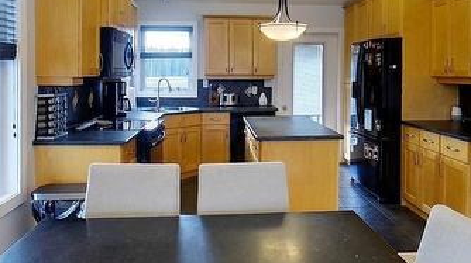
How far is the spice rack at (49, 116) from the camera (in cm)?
329.7
